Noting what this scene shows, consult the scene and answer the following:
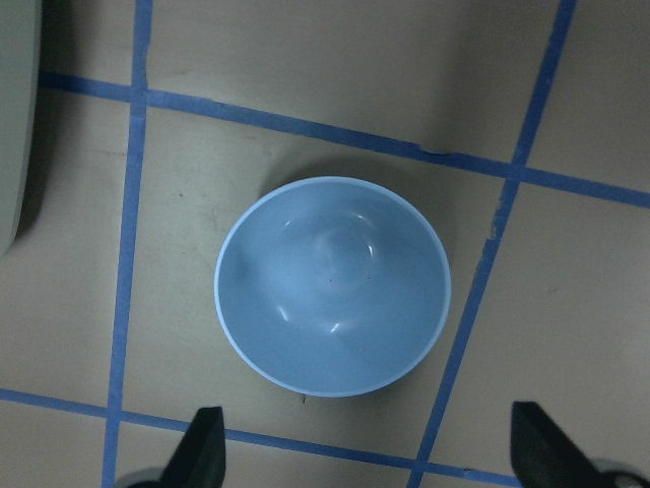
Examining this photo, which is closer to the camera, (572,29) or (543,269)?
(572,29)

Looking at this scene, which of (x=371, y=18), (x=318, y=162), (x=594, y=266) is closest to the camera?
(x=371, y=18)

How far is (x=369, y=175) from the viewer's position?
12.03 inches

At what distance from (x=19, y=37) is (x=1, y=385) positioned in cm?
25.4

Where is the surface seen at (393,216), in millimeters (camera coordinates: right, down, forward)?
(39, -18, 276)

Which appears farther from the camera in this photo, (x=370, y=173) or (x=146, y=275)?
(x=146, y=275)

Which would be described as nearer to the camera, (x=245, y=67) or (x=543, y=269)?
(x=245, y=67)

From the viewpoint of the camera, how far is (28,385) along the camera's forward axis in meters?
0.353

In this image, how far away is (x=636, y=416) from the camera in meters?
0.362

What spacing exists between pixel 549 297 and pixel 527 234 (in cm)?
5.1

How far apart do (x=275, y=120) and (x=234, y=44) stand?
50mm

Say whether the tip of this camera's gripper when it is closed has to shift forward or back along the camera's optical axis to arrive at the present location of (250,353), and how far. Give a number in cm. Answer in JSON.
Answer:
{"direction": "forward", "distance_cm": 12.7}

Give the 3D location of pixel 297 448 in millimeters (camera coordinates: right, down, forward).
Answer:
(-24, 160, 371)

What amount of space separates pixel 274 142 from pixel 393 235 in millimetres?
95

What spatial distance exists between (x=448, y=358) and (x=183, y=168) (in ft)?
0.752

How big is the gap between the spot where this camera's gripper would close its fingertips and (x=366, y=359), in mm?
146

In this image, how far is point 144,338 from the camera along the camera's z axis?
1.118 ft

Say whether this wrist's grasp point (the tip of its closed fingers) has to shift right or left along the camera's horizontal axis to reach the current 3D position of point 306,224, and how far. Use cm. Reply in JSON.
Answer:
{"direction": "left", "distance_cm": 2.6}

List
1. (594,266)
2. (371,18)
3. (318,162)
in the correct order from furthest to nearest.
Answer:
(594,266) > (318,162) > (371,18)

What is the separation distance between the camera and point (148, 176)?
30.4 cm

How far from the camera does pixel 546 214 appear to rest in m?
0.312

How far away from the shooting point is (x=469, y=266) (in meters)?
0.325

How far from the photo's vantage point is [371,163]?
303 mm

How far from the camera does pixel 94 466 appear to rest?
377mm

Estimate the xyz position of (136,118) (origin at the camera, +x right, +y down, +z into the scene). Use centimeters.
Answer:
(-11.9, -7.9, 29.3)

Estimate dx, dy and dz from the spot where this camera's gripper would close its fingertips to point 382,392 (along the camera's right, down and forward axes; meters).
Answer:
(0.029, 0.054, 0.197)

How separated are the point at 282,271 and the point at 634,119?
242 mm
